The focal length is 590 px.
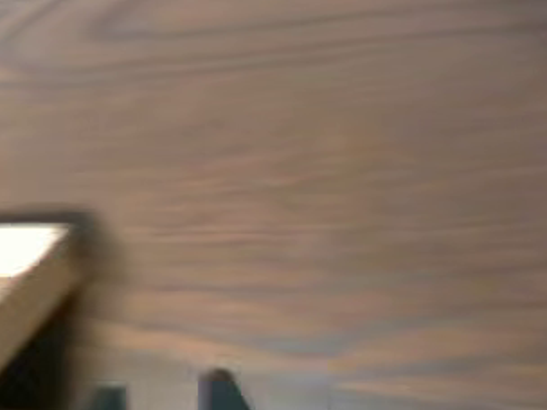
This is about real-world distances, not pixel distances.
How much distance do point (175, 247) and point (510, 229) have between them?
0.19 metres

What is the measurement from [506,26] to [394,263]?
0.14 meters

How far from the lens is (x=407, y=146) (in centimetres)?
34.4

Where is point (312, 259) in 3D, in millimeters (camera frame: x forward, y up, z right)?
(345, -31, 20)

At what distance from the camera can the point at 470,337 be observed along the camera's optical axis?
311 mm

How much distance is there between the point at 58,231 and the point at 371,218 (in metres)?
0.20

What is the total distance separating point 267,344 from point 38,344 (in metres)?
0.17

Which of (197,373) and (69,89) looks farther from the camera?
(69,89)

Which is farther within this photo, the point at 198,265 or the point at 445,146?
the point at 198,265

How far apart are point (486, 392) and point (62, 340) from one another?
0.26 metres

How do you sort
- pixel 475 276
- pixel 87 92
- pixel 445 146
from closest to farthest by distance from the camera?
pixel 475 276
pixel 445 146
pixel 87 92

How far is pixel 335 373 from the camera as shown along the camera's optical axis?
0.33 m

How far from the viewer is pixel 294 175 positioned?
1.186 ft

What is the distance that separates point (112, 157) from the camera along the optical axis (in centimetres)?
40.9

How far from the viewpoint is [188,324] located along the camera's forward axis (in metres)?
0.36

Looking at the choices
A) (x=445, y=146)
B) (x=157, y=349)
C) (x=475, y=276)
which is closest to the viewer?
(x=475, y=276)

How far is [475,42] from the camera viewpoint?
347mm

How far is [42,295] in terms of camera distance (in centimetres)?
34.9

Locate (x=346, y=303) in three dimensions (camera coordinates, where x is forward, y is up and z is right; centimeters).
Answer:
(33.3, -5.4, 3.8)

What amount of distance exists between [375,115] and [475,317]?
0.12m

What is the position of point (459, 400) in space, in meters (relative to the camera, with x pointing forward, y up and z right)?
(0.305, -0.095, 0.087)

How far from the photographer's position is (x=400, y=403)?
313 mm

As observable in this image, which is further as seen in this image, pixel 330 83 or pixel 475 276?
pixel 330 83
